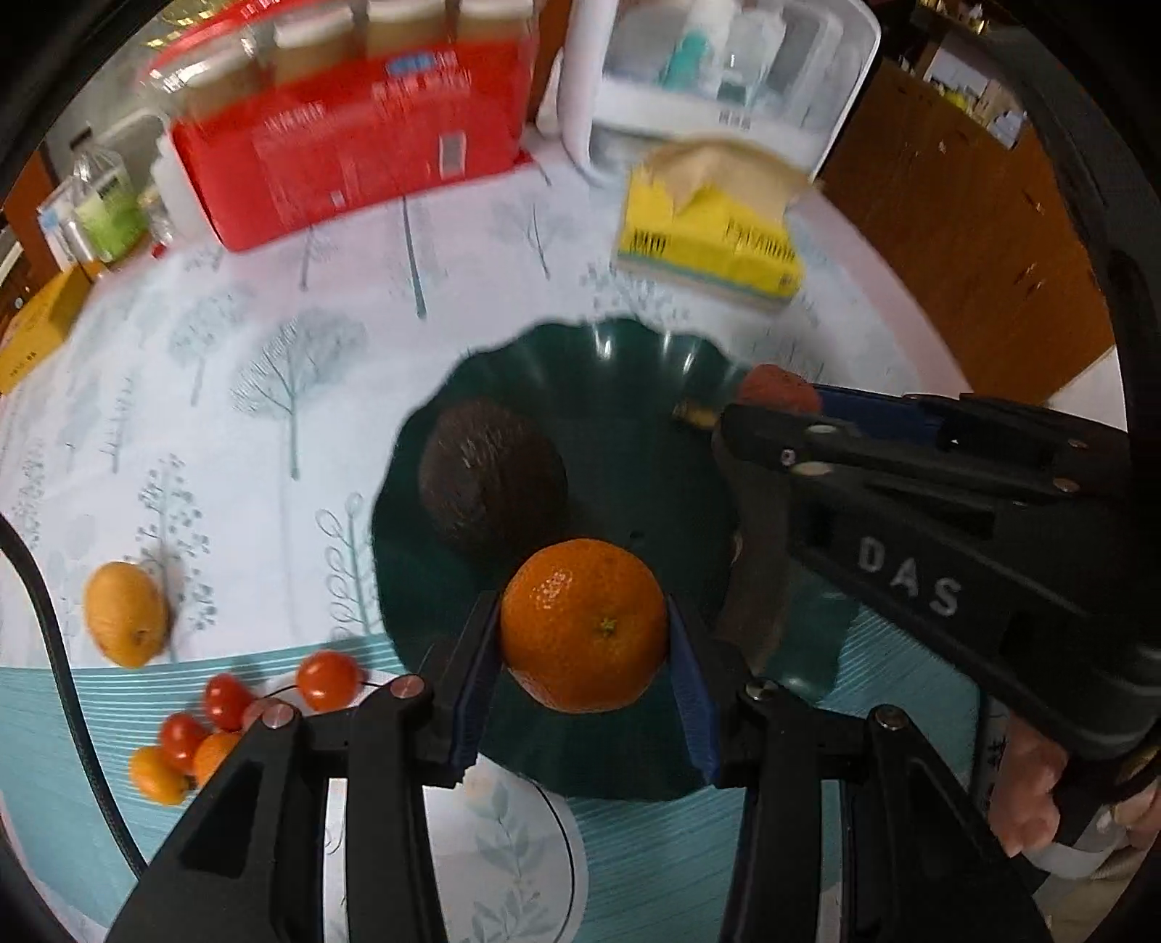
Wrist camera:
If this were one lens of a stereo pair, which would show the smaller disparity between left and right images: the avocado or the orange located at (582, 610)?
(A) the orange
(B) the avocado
(B) the avocado
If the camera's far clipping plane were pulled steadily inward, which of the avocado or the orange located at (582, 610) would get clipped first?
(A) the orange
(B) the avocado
(B) the avocado
